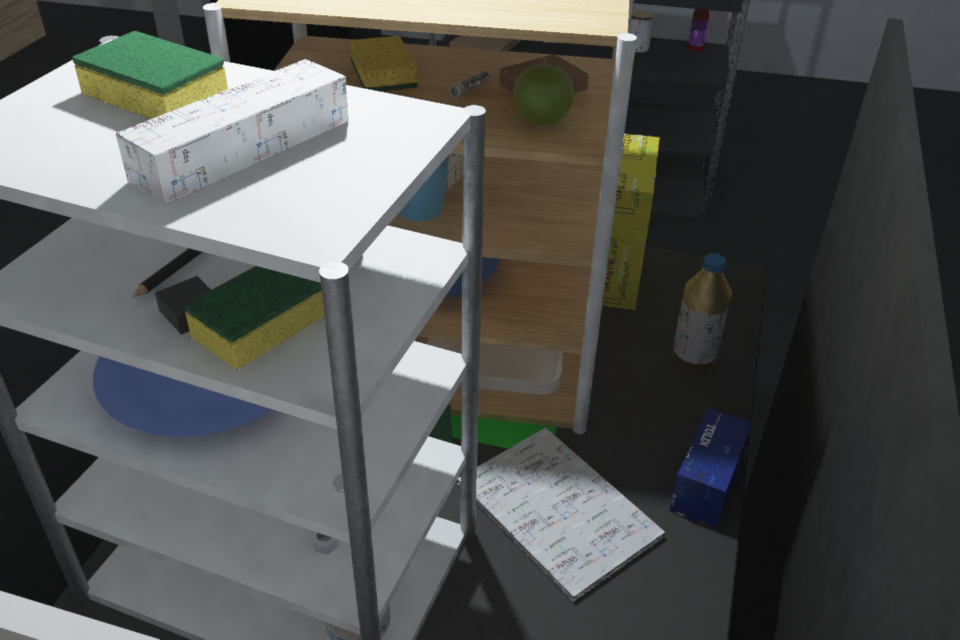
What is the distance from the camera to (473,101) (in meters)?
1.132

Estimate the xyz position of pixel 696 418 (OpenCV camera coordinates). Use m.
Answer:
(0.308, 0.140, 1.320)

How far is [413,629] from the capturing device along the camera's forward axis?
103.5 cm

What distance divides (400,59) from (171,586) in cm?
68.9

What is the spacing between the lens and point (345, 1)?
1.003 metres

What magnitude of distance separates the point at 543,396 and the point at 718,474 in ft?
0.946

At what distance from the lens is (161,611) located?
3.436ft

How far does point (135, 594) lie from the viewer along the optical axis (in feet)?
3.491

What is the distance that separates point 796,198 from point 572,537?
2254mm

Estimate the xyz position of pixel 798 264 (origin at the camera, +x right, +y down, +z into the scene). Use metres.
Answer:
(0.956, -0.167, 2.783)

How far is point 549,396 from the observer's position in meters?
1.333

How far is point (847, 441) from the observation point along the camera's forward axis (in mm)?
993

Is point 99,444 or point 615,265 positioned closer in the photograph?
point 99,444

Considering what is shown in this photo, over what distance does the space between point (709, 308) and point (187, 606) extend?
79.0cm

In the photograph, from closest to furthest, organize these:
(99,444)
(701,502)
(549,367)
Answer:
(99,444)
(701,502)
(549,367)

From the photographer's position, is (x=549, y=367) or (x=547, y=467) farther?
(x=549, y=367)

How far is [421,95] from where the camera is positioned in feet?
3.748
